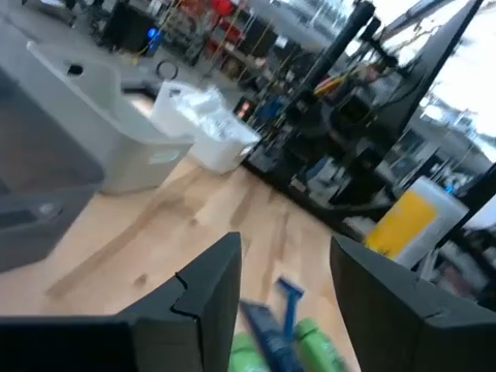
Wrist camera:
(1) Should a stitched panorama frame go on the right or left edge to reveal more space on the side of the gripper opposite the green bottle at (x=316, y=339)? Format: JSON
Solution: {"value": "left"}
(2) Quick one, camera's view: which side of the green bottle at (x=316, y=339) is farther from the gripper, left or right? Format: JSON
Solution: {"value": "right"}
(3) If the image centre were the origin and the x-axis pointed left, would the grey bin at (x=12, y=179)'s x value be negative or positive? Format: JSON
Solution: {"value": "positive"}
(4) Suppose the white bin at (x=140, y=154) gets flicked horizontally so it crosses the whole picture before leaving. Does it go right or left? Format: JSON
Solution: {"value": "right"}
